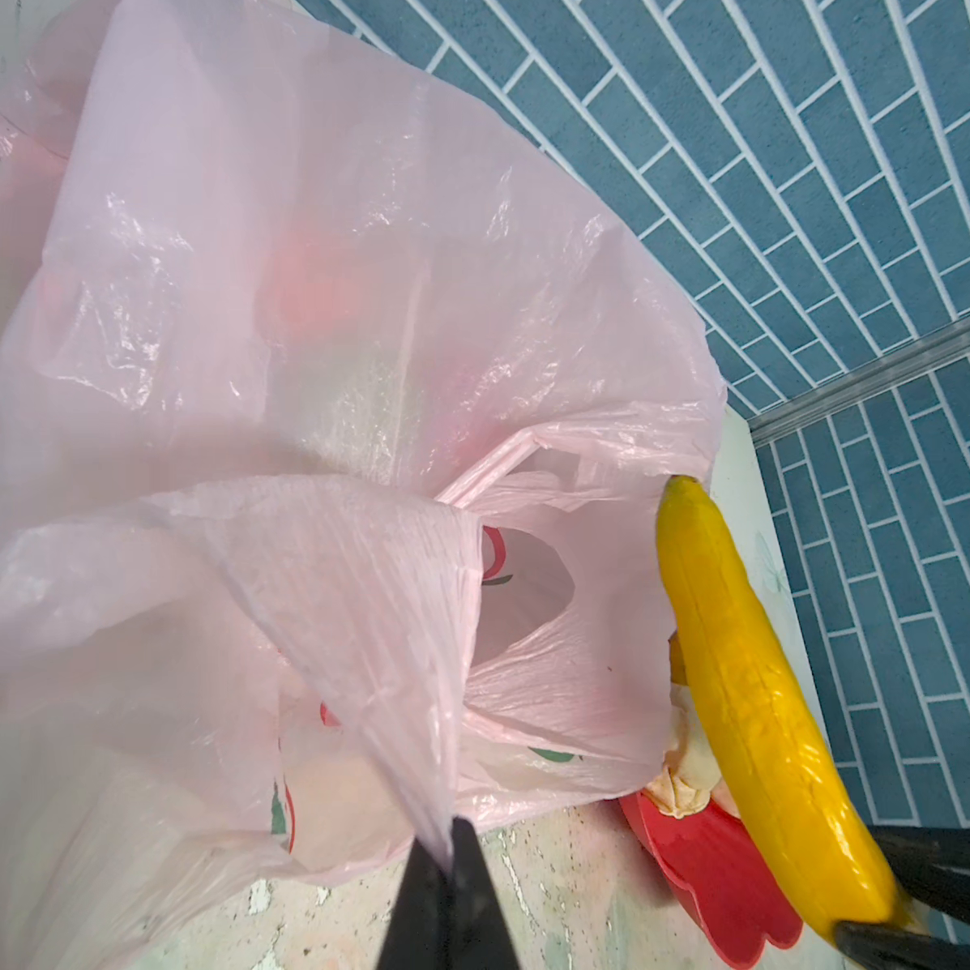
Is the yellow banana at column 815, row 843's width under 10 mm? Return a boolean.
false
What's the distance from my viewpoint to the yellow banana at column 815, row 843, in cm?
around 15 cm
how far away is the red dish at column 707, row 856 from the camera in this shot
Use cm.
around 40 cm
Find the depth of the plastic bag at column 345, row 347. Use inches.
around 8 in
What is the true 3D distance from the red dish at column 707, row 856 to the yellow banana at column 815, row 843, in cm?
around 29 cm
